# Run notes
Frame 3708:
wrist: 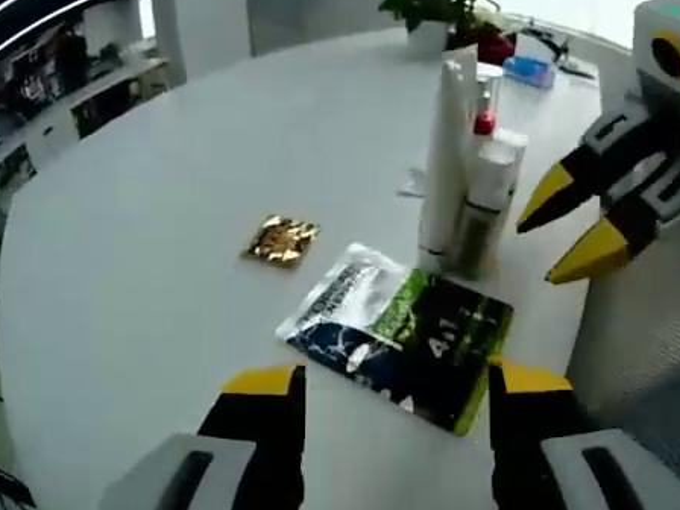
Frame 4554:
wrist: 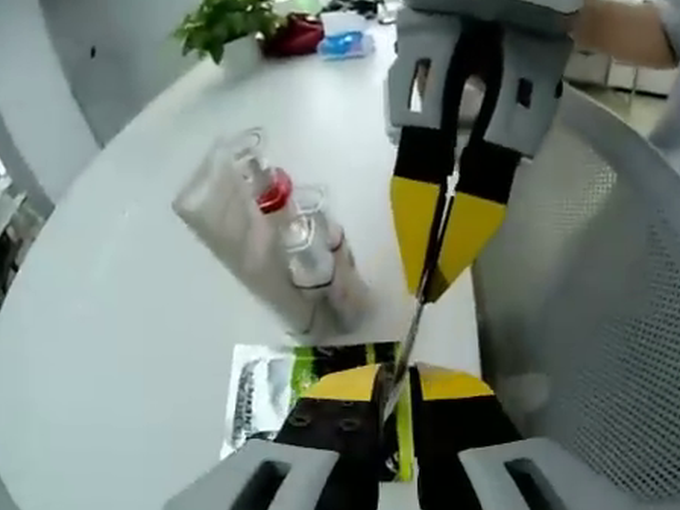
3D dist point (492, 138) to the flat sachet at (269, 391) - 25.0 centimeters
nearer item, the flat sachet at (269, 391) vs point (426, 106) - point (426, 106)
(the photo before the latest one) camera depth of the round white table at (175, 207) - 38.0 centimeters
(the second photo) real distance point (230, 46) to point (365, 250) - 84.3 centimeters
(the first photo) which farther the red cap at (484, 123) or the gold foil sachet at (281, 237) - the gold foil sachet
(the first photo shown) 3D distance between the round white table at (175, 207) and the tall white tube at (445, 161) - 34.3 centimeters
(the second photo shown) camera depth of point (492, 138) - 10.8 centimeters
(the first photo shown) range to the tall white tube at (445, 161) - 18.6 centimeters
